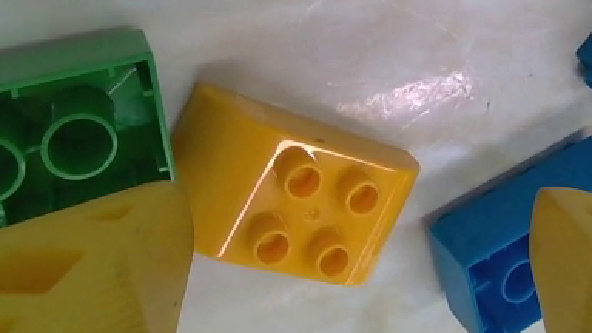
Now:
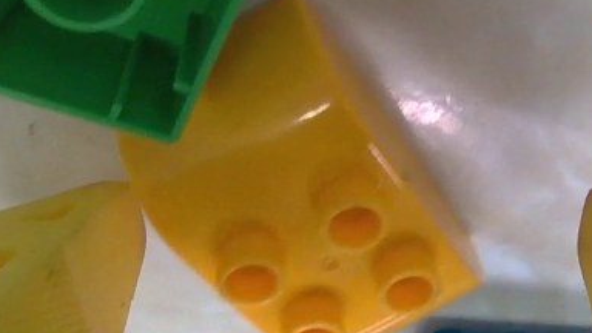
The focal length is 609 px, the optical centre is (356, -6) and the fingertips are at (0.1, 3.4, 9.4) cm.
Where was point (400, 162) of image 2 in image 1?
[315, 135]
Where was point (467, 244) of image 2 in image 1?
[401, 156]
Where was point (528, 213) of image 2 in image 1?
[431, 117]
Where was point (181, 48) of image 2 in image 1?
[154, 152]
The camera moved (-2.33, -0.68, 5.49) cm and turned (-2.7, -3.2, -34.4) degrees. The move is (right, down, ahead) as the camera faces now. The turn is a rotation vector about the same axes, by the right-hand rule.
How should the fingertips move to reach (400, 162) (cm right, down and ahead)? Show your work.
Same point in image 1: (315, 135)
Lens distortion: small
Without the rotation = (315, 135) rotated by (2.7, 3.2, 34.4) degrees = (284, 69)
Shift in x = 284 - 400 = -116 px
Pixels from centre = 284 - 356 = -72 px
Depth = (focal length * move right - pixels from centre * move ahead) / shift = (609 * (-2.33) - (-72) * 5.49) / (-116) = (-1418.97 - (-395.28)) / (-116) = -1023.69 / (-116) = 8.8 cm
Right of the camera = (x - centre x) * depth / focal length = (400 - 356) * 8.8 / 609 = 0.6 cm
Down from the camera = (y - centre y) * depth / focal length = (162 - (-6)) * 8.8 / 609 = 2.4 cm
From the fingertips = (right, down, depth) - fingertips = (0.6, 2.4, 8.8) - (0.1, 3.4, 9.4) = (0.5, -1.0, -0.6) cm
Between the fingers? maybe
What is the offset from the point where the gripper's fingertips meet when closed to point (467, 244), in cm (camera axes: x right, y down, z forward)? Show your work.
Same point in image 1: (401, 156)
Lens distortion: small
Without the rotation = (401, 156) rotated by (2.7, 3.2, 34.4) degrees = (342, 134)
Shift in x = 342 - 467 = -125 px
Pixels from centre = 342 - 356 = -14 px
Depth = (focal length * move right - pixels from centre * move ahead) / shift = (609 * (-2.33) - (-14) * 5.49) / (-125) = (-1418.97 - (-76.86)) / (-125) = -1342.11 / (-125) = 10.7 cm
Right of the camera = (x - centre x) * depth / focal length = (467 - 356) * 10.7 / 609 = 2.0 cm
Down from the camera = (y - centre y) * depth / focal length = (244 - (-6)) * 10.7 / 609 = 4.4 cm
From the fingertips = (right, down, depth) - fingertips = (2.0, 4.4, 10.7) - (0.1, 3.4, 9.4) = (1.9, 1.0, 1.3) cm
Between the fingers? maybe
